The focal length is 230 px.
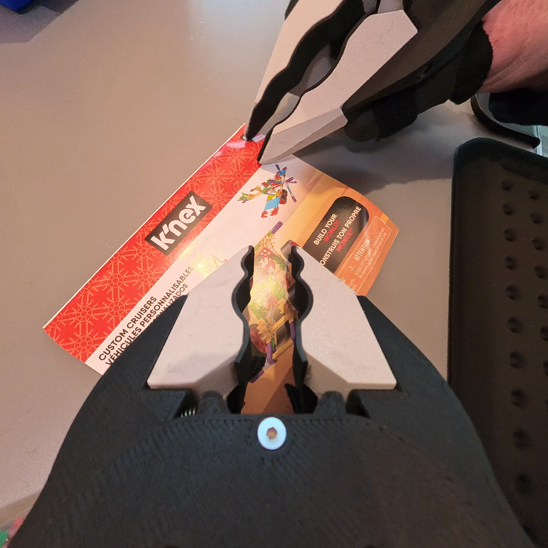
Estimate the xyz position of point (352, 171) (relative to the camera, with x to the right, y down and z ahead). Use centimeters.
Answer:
(6.2, -8.1, 18.2)

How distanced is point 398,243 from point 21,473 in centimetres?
25.4

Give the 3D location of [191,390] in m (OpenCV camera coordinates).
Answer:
(-0.022, 0.031, 0.062)

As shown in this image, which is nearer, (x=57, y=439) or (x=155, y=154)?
(x=57, y=439)

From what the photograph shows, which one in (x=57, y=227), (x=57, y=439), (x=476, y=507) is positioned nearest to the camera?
(x=476, y=507)

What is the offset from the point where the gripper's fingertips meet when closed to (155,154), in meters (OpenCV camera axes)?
(-0.083, -0.068, 0.010)

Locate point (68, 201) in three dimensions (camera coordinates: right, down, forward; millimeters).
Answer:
(-130, -46, 145)

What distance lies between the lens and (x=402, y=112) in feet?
0.433

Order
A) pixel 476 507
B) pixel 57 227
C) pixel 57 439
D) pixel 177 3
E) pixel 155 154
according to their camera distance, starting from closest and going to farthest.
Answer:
pixel 476 507
pixel 57 439
pixel 57 227
pixel 155 154
pixel 177 3

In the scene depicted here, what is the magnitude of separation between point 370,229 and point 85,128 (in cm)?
21.3

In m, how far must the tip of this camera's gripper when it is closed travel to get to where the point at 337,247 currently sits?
0.046

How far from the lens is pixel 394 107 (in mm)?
128

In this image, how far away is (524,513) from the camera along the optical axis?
120mm

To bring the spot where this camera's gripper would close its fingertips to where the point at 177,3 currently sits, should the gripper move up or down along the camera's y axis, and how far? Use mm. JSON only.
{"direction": "up", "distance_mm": 217}

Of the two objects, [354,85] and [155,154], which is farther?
[155,154]

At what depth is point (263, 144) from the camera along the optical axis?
0.158m

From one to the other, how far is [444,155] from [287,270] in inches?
7.00

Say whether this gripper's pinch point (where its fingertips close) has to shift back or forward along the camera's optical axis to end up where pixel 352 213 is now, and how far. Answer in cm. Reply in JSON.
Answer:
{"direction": "forward", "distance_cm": 1.9}

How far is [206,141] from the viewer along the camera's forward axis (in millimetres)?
170

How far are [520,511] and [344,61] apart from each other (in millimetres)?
251

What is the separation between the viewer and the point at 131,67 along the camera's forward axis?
17.6 centimetres

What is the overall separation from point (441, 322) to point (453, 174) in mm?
128

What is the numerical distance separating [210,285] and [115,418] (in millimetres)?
54

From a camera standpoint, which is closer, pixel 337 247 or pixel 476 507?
pixel 476 507

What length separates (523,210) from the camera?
0.171 meters

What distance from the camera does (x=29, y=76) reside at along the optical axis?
0.162m

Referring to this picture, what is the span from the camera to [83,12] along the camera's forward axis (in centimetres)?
18.2
